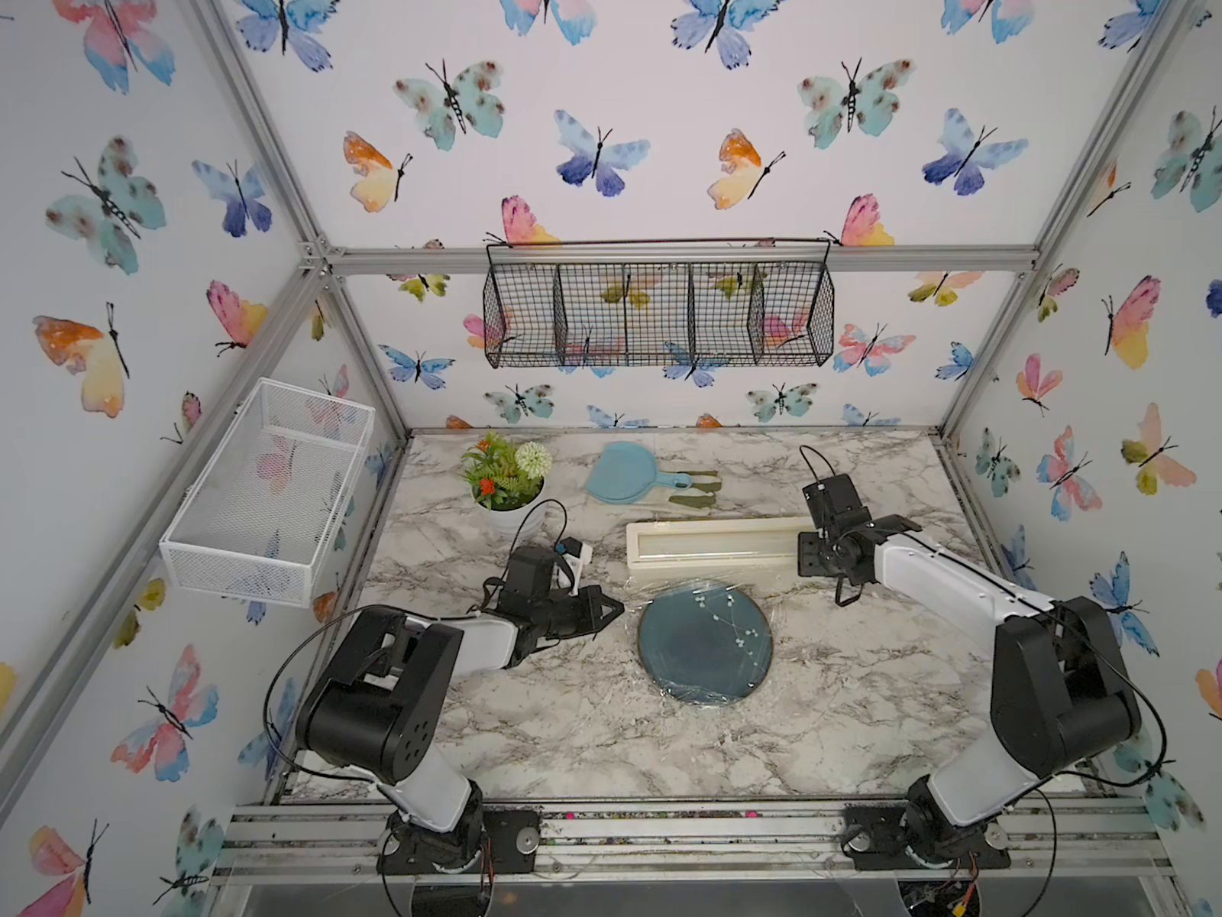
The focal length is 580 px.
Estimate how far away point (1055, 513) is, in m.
0.952
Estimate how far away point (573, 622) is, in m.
0.829
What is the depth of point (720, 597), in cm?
95.6
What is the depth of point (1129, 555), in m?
0.806
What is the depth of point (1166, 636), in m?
0.768
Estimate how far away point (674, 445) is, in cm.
121.6
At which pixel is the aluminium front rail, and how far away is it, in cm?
(1121, 840), 76.2 cm
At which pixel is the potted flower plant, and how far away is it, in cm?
(508, 482), 90.4 cm
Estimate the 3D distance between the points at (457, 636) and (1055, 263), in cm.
106.0
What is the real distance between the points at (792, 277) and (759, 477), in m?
0.384
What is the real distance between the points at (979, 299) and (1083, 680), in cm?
76.2
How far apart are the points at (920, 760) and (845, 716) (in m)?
0.111
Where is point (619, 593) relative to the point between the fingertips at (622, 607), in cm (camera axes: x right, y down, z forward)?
-0.8, -1.0, 6.6
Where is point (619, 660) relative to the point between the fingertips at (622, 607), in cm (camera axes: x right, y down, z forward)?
-0.4, 8.3, -1.1
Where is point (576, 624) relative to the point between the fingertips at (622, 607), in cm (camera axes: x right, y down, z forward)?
-6.4, 0.6, -9.1
